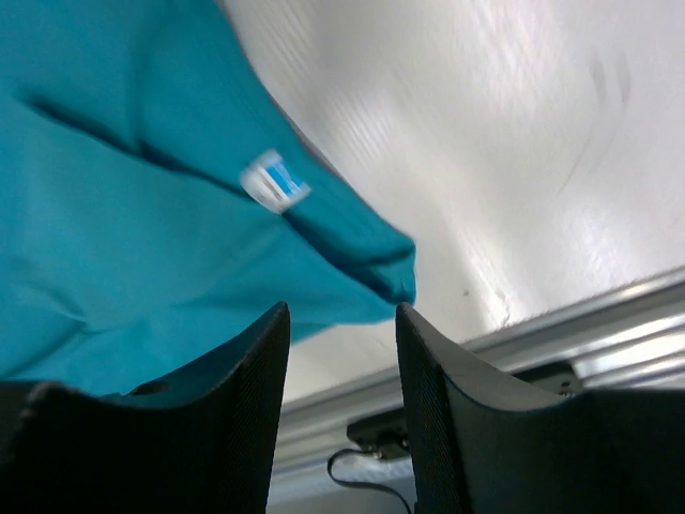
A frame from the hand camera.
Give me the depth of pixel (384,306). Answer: 26.1 centimeters
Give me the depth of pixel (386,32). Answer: 16.7 centimeters
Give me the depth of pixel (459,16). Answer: 16.2 centimeters
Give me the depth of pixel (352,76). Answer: 17.9 centimeters
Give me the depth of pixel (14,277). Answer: 27.1 centimeters
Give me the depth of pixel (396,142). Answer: 19.8 centimeters
